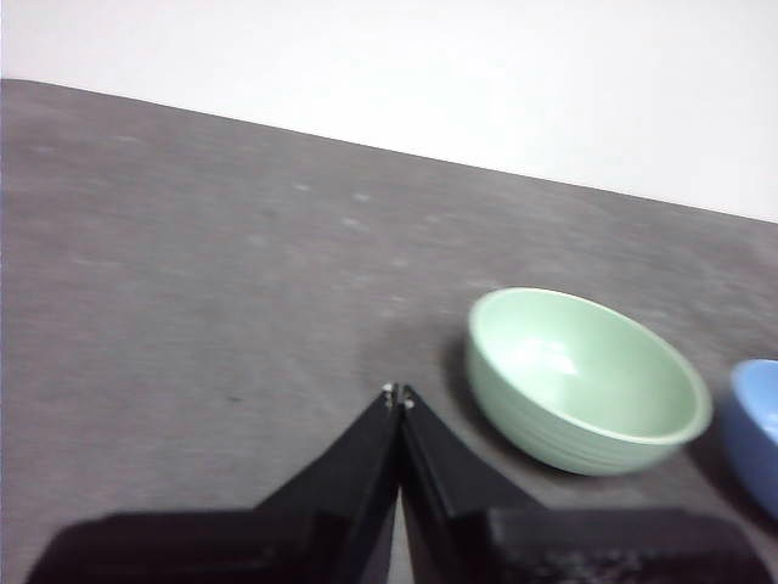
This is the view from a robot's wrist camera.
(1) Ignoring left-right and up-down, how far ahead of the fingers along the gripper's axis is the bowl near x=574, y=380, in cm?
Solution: approx. 21.7 centimetres
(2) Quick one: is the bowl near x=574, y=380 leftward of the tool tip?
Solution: no
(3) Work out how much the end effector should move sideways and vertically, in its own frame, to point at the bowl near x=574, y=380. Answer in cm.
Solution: right by 12.0 centimetres, down by 11.6 centimetres
